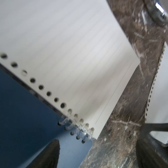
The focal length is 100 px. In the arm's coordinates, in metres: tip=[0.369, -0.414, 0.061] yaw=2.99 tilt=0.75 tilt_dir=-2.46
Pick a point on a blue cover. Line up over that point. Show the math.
Blue cover: at (2, 107)
Where the gripper would land: (81, 131)
Gap right in the image ≈ -0.077 m
Gap up in the image ≈ 0.034 m
Image right, in the arm's axes = (cos(yaw), sin(yaw)) = (cos(2.99), sin(2.99)) = (-0.989, 0.151)
Image up, in the arm's axes = (-sin(yaw), cos(yaw)) = (-0.151, -0.989)
Move = gap right × image right + gap up × image up = -0.077 × (-0.989, 0.151) + 0.034 × (-0.151, -0.989) = (0.071, -0.045) m
Target = tip + move = (0.369, -0.414) + (0.071, -0.045) = (0.440, -0.459) m
Distance to move = √(0.071² + (-0.045)²) = 0.084 m
Lined up before the move (within 0.02 m)? 0.084 ≥ 0.02, so no
